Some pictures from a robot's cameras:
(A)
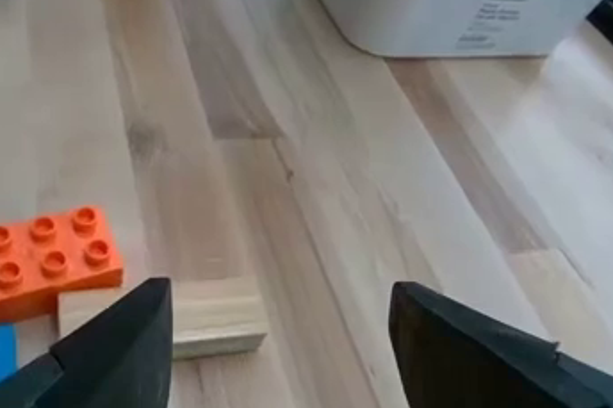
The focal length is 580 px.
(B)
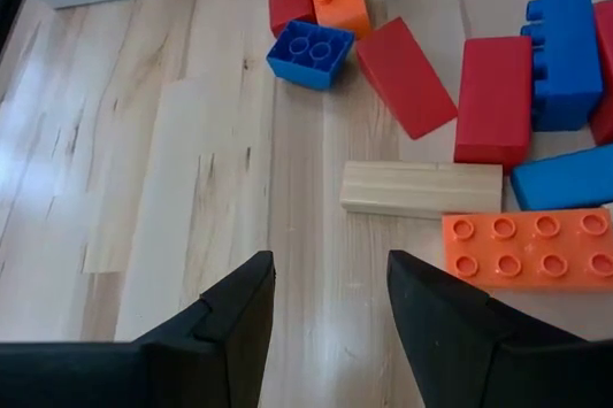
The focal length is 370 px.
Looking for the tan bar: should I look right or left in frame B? Right.
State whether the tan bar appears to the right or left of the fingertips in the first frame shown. Left.
